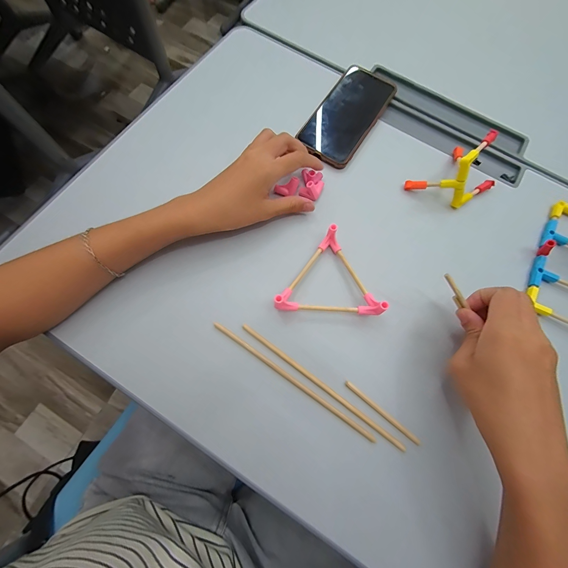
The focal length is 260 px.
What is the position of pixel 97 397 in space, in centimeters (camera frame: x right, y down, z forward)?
(-57.8, 35.2, 80.9)

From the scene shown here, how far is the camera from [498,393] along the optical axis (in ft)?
0.65

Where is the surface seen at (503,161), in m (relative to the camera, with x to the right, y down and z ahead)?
(0.299, -0.167, 0.356)

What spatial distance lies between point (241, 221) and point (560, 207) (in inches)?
15.56

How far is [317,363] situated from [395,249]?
0.17 metres

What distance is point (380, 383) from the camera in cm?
26.5

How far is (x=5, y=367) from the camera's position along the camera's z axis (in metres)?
0.77

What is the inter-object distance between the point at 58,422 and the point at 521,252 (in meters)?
1.17

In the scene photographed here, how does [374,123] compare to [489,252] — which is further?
[374,123]

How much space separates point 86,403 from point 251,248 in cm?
86.6

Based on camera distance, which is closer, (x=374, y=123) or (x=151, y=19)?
(x=374, y=123)

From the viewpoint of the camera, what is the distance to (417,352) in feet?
0.90

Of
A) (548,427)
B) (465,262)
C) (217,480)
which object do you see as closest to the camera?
(548,427)

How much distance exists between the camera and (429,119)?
0.36 m

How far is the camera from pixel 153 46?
927mm

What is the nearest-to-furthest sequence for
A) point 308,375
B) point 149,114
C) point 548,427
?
point 548,427 < point 308,375 < point 149,114

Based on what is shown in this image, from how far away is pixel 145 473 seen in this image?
1.177 feet

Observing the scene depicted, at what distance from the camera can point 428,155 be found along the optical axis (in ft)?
1.14

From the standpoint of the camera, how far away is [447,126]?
14.25 inches

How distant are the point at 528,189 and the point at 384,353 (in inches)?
11.72

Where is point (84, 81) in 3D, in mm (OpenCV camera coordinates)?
(-988, -1001, 1292)

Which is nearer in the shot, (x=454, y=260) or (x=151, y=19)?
(x=454, y=260)

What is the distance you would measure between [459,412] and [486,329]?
100 millimetres
